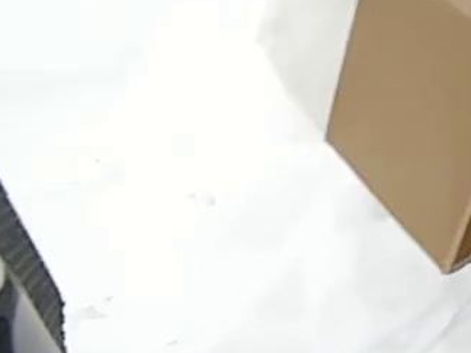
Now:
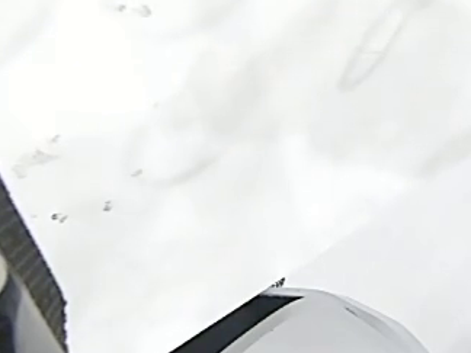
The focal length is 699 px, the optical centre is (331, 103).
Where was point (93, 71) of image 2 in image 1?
[155, 247]
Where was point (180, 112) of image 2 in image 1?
[222, 295]
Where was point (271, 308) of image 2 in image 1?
out of view
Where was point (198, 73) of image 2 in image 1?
[244, 263]
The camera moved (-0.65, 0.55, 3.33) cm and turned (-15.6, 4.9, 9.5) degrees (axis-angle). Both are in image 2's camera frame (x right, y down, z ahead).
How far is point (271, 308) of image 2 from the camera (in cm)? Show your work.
Match in image 1: out of view, so can't triangulate
Depth by eye ≈ 60.1 cm
